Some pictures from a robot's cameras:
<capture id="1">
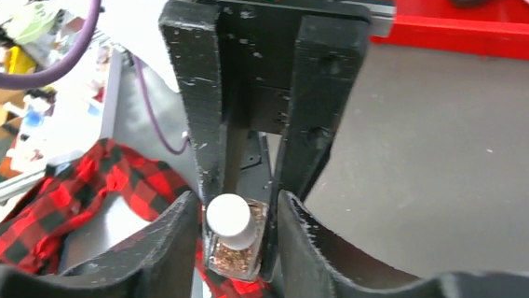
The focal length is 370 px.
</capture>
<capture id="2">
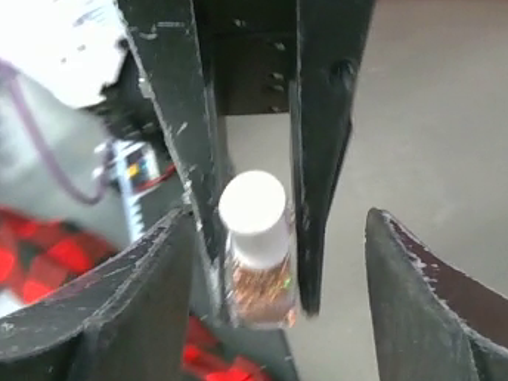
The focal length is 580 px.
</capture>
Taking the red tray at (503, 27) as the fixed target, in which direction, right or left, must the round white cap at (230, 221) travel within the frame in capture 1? Right
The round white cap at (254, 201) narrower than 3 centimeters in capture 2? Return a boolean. True
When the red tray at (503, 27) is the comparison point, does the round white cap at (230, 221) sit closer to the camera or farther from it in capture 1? Closer
